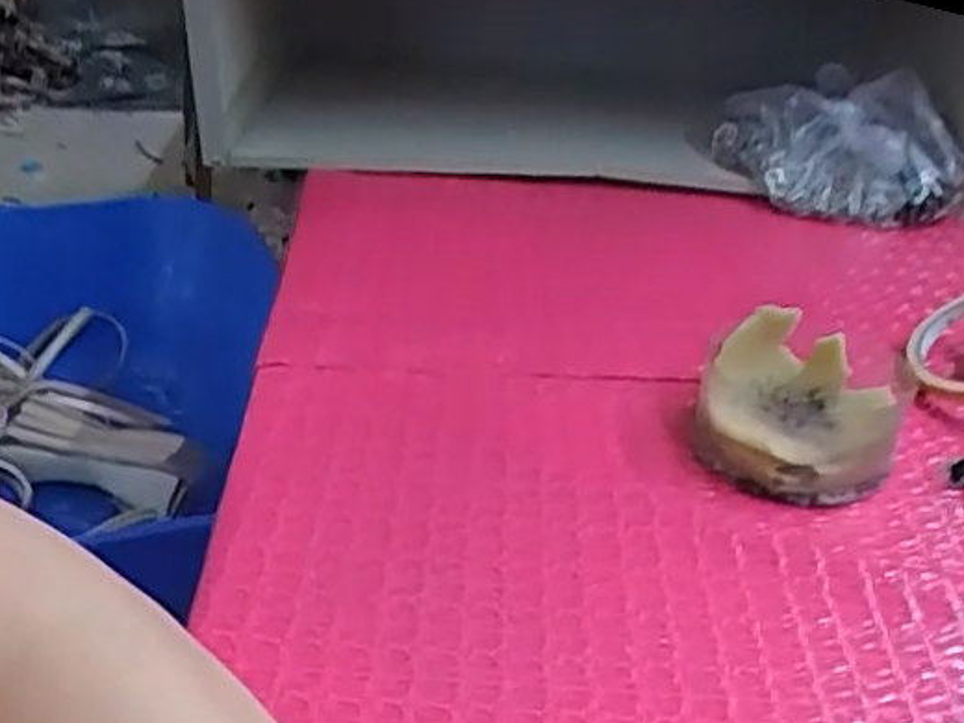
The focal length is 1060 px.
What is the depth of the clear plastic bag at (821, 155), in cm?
77.8
